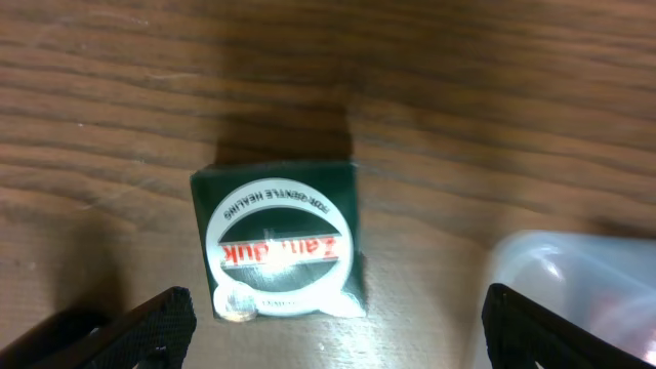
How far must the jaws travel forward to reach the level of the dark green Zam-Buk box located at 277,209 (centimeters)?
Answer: The dark green Zam-Buk box located at 277,209 is 3.7 centimeters ahead.
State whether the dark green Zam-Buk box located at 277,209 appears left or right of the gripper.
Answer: Left, no doubt.
